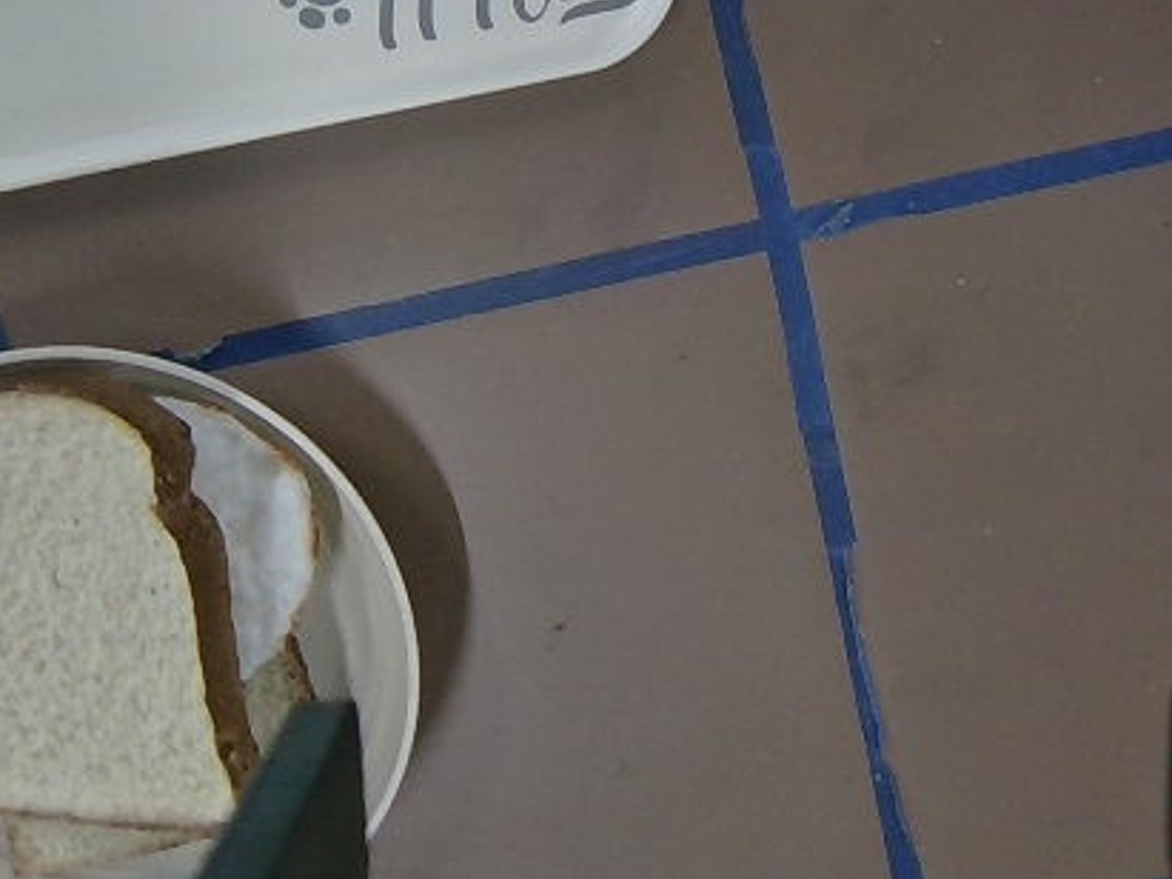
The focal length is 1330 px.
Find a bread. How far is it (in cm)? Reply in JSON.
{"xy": [61, 560], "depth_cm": 37.8}
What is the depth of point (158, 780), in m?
0.387
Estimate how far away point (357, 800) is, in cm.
14.3
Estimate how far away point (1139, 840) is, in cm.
42.5
